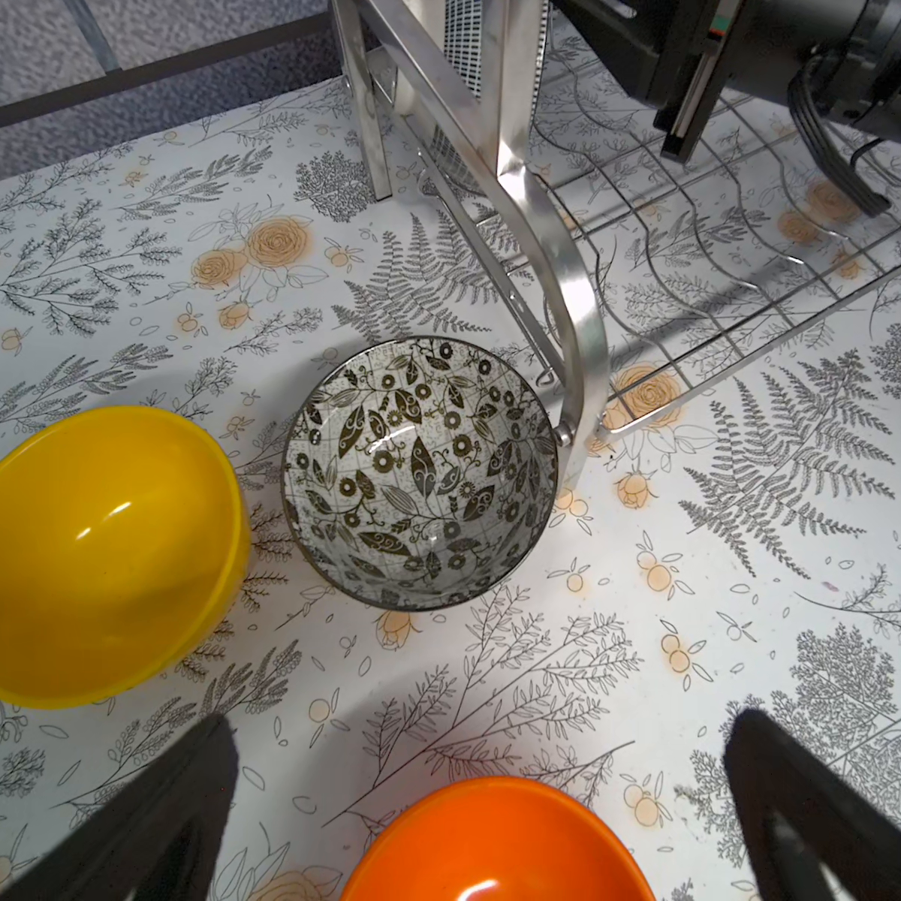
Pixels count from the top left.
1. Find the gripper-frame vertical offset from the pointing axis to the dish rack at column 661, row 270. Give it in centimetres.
The gripper's vertical error to the dish rack at column 661, row 270, expressed in its own frame, is 3.4 cm up.
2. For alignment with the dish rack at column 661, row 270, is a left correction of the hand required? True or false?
False.
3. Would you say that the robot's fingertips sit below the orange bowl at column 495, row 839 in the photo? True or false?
False.
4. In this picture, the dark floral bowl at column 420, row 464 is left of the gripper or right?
The dark floral bowl at column 420, row 464? left.
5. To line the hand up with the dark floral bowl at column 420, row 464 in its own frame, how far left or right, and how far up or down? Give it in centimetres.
Shift 2.9 cm to the left and 4.0 cm down.
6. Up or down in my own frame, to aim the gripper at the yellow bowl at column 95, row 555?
In the gripper's frame, pointing straight at the yellow bowl at column 95, row 555 requires the gripper to move down.
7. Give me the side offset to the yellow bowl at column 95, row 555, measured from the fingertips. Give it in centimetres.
Maybe 17.7 cm to the left.
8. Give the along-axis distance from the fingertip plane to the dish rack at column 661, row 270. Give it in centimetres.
Something like 28.7 cm.
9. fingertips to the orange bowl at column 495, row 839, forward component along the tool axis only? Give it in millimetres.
47 mm forward.
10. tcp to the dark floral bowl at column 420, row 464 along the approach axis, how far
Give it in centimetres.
Still 17.3 cm.
